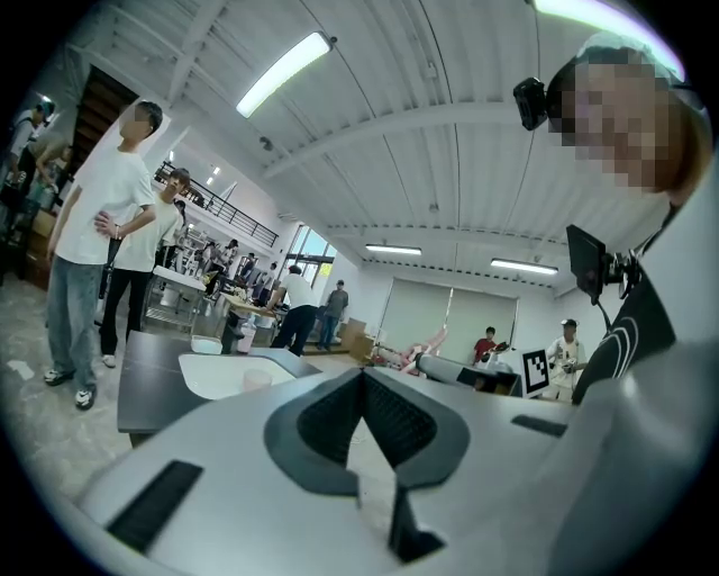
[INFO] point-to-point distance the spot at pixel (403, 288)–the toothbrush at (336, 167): Toothbrush not found.
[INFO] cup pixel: (256, 379)
